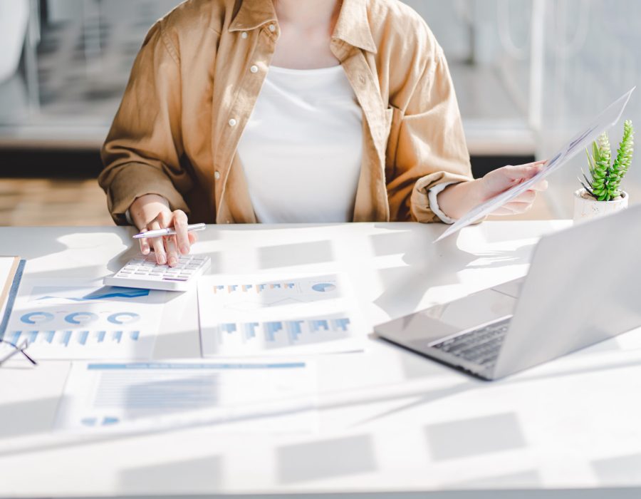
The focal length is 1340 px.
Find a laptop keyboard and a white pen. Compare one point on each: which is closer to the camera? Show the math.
Laptop keyboard: pixel (478, 343), depth ≈ 157.1 cm
White pen: pixel (169, 232), depth ≈ 182.8 cm
Depths: 157.1 < 182.8
Answer: laptop keyboard
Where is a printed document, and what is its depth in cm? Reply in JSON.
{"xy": [189, 395], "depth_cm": 147.6}
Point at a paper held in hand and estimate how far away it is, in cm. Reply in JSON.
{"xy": [550, 165], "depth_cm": 168.2}
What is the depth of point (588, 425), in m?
1.429
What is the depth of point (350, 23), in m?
2.056
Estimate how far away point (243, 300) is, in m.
1.693
